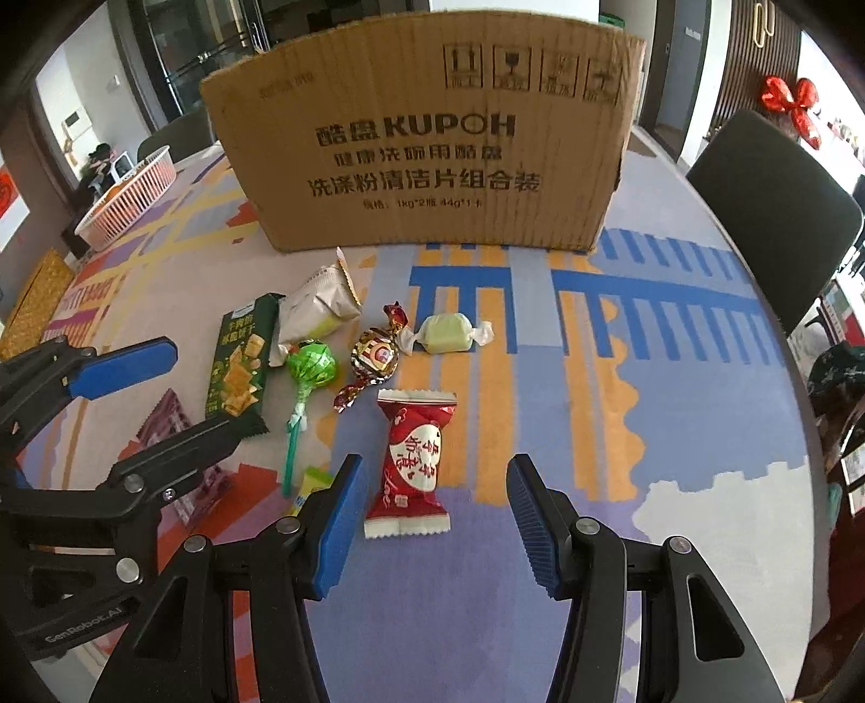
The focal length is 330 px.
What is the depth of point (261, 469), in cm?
14.9
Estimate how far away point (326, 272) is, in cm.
16.5
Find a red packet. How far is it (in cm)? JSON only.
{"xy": [413, 460], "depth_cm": 12.8}
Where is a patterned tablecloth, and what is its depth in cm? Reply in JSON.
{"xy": [676, 411], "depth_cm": 14.5}
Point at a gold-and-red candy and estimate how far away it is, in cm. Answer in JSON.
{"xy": [374, 352], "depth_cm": 15.6}
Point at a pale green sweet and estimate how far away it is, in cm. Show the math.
Pixel: (447, 333)
Edges: (444, 314), (446, 352)
Apparent size = sqrt((446 - 444)**2 + (352 - 314)**2) = 38 px
Real size ~ 2.0 cm
Depth = focal length * real size / apparent size = 330 * 2.0 / 38 = 17.4 cm
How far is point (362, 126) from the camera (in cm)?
13.3
